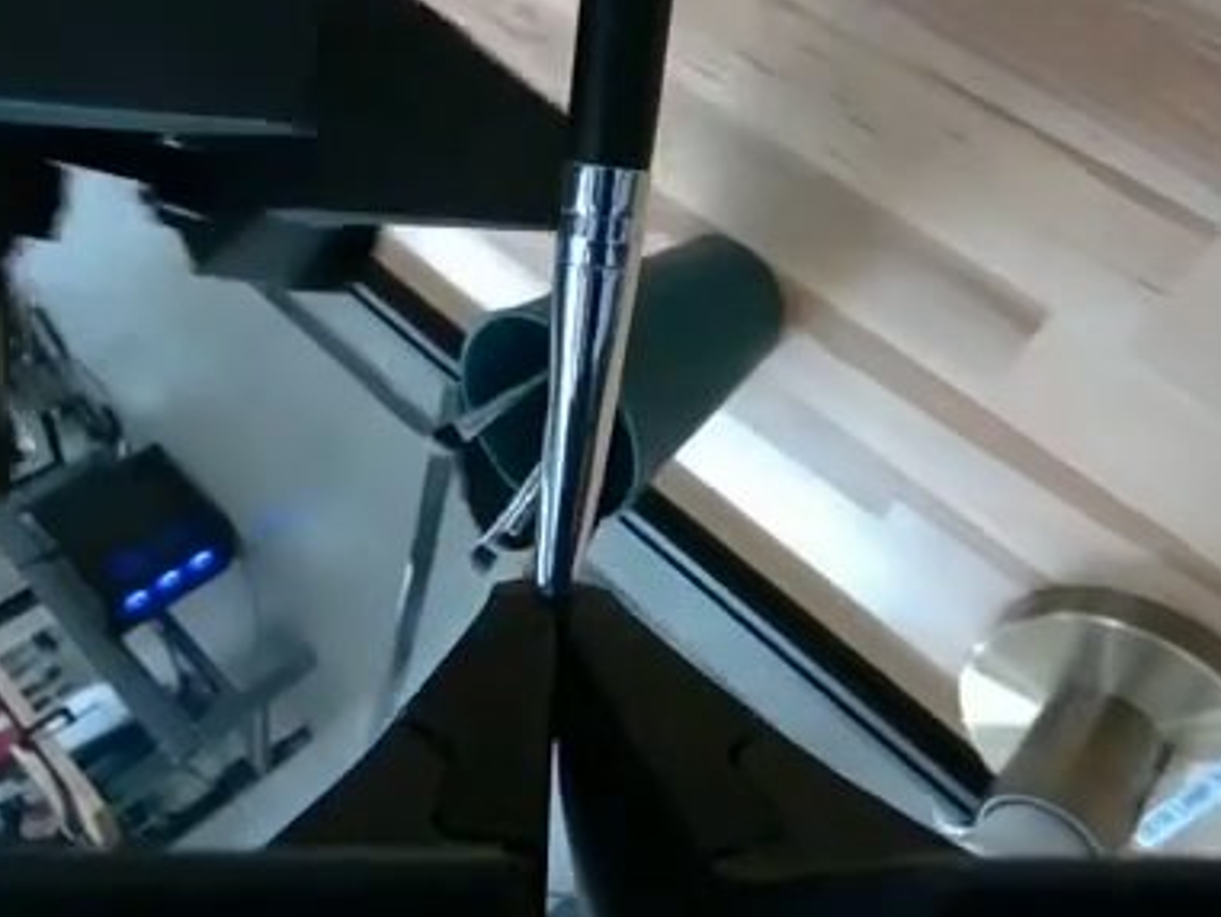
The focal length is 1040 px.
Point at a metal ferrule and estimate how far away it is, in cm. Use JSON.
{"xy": [562, 527], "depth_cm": 10.0}
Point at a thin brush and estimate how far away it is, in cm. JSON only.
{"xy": [616, 33], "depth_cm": 8.9}
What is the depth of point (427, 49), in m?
0.14
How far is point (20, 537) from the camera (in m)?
3.25
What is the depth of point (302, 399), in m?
2.71
